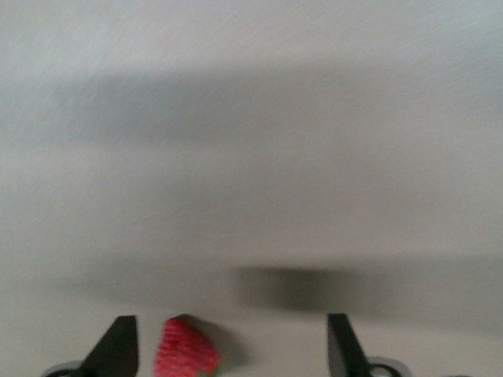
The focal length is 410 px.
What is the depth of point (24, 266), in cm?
21.6
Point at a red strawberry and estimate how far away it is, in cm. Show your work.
Position in the image: (186, 359)
Edge pixels: (157, 351), (216, 369)
Apparent span = sqrt((216 - 157)^2 + (369 - 351)^2) = 62 px
Physical span ≈ 3.0 cm
Depth = focal length * physical span / apparent span = 410 * 3.0 / 62 = 19.8 cm
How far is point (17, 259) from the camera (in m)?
0.216
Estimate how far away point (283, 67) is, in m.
0.155
